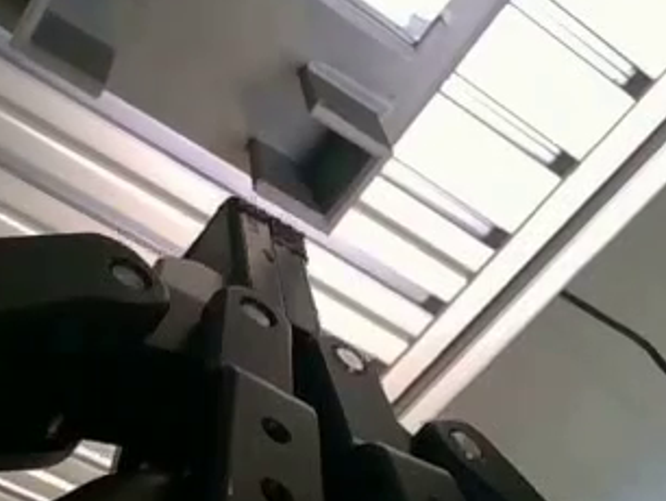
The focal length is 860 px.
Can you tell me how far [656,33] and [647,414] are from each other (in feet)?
4.51

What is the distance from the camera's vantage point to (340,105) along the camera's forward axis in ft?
0.99

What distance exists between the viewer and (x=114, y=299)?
0.10 metres

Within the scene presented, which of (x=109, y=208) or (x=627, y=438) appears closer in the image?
(x=109, y=208)

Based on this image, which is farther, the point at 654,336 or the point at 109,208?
the point at 654,336

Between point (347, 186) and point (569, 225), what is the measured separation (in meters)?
0.12

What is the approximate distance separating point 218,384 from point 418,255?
283 millimetres

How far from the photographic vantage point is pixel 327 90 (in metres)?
0.31

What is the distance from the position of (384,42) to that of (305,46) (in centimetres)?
2.9

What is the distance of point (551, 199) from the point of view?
1.202 ft

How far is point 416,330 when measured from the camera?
390 mm

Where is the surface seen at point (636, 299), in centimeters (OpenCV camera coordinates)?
(48.5, 8.1, 145.7)

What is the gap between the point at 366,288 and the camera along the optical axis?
1.234ft

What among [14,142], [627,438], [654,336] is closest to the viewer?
[14,142]

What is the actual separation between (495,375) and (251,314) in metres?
1.43

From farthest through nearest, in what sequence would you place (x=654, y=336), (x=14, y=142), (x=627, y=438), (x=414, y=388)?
1. (x=627, y=438)
2. (x=654, y=336)
3. (x=414, y=388)
4. (x=14, y=142)

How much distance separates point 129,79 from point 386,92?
0.311ft

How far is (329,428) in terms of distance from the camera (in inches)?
4.22

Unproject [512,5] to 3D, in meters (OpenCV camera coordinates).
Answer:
(0.064, -0.088, 0.324)

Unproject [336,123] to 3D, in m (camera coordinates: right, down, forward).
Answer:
(0.000, -0.042, 0.290)

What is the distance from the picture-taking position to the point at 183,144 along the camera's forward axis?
33.5cm

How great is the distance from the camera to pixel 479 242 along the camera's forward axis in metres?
0.37
